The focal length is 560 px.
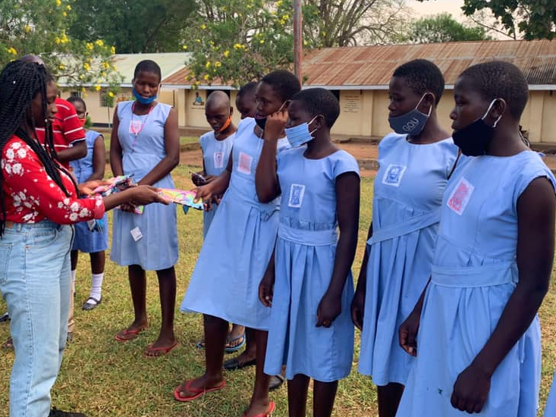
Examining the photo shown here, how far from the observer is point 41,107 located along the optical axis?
253 centimetres

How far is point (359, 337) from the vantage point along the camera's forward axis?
4388mm

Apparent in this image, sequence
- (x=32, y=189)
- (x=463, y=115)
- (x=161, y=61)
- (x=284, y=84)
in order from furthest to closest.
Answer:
(x=161, y=61), (x=284, y=84), (x=32, y=189), (x=463, y=115)

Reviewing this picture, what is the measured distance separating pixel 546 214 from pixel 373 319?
1004 mm

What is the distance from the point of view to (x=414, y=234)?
246 centimetres

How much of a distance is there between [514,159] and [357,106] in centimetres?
2034

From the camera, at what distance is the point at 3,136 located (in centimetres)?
243

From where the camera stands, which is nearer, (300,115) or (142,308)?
(300,115)

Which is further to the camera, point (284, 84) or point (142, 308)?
point (142, 308)

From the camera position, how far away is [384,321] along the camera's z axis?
8.26 ft

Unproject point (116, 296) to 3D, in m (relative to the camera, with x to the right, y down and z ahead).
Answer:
(-1.50, 0.82, 5.17)

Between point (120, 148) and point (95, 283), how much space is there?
149cm

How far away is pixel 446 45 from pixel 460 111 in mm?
22578

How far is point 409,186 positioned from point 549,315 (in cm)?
299

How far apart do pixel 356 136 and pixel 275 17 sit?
6.14 m

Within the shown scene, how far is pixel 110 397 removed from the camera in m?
3.45

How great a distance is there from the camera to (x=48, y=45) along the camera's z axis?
12141mm

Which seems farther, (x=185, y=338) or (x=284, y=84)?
(x=185, y=338)

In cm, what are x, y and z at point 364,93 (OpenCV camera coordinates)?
(332, -442, 2149)

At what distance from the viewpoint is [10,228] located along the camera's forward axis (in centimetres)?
251

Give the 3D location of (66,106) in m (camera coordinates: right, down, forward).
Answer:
(-1.57, -0.76, 4.12)

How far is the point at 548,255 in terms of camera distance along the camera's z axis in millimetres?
1806

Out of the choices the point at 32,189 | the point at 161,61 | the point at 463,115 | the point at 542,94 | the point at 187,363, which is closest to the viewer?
the point at 463,115
